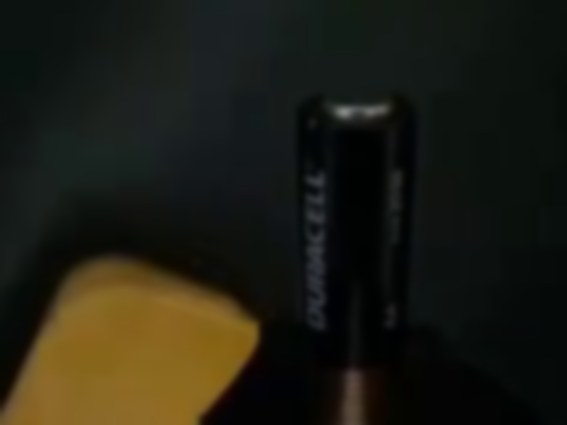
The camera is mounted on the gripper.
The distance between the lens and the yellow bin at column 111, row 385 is 296 mm.
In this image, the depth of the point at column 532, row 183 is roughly 380 mm.
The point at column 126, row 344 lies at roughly 290 mm from the camera.
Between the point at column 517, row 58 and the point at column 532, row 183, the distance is 62 mm.
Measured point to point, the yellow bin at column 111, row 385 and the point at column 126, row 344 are 19 mm apart.
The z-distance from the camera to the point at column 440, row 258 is 378 mm.
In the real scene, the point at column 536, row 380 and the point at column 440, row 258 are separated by 99 mm, point to point.
